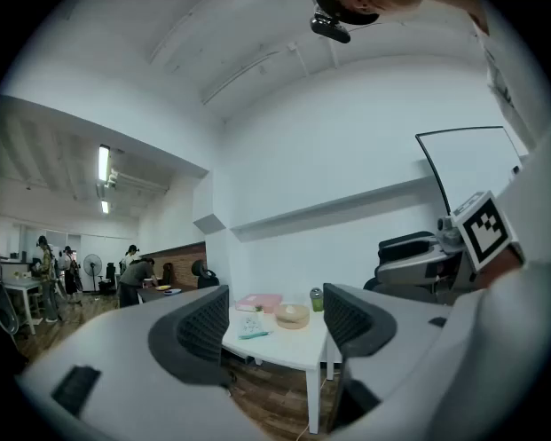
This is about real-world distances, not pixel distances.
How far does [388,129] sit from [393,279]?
3.974ft

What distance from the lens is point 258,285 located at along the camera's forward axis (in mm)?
1276

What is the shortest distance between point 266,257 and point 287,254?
220 millimetres

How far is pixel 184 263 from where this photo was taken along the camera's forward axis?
6.841 ft

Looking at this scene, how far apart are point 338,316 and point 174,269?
3210mm

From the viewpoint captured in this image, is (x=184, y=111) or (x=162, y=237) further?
(x=162, y=237)

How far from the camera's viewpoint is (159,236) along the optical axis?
8.463ft

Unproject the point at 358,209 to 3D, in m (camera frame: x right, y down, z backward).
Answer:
(0.642, -0.084, -0.941)

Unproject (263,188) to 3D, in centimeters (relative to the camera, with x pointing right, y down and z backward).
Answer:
(-10.5, -29.0, -119.0)

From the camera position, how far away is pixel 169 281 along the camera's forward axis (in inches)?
87.15

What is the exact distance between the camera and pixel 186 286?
6.287 ft

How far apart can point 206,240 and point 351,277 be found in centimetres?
154.2

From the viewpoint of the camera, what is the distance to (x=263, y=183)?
120.4cm

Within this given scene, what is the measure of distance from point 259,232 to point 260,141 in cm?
97.0

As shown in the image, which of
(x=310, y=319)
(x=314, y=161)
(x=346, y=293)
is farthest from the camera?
(x=314, y=161)

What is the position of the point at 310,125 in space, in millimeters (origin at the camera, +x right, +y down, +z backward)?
(319, -863, -1042)

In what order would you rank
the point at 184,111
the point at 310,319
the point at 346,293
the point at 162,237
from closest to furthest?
the point at 346,293
the point at 310,319
the point at 184,111
the point at 162,237

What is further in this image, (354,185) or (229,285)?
(229,285)

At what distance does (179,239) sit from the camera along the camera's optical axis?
78.73 inches

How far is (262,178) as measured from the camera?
3.992 feet

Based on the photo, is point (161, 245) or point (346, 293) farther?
point (161, 245)

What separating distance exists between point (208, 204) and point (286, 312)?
1.196m

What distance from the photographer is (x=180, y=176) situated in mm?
2321
